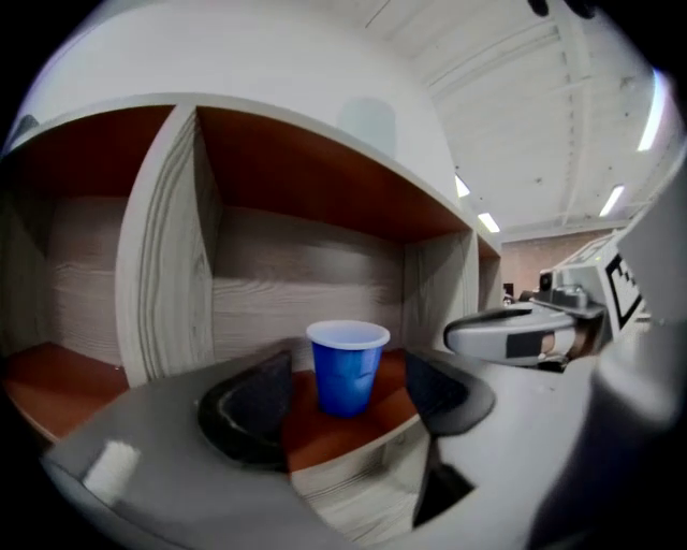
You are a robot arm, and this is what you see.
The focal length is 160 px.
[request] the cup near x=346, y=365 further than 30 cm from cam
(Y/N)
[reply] N.
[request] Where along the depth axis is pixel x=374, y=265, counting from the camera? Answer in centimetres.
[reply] 26.2 cm.
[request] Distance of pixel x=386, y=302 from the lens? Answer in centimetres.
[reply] 27.6 cm.
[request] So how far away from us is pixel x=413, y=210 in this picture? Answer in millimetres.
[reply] 162 mm.
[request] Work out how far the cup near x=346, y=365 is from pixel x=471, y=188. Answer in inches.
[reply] 130.1 in.
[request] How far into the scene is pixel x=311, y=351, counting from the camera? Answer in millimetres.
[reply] 204 mm.
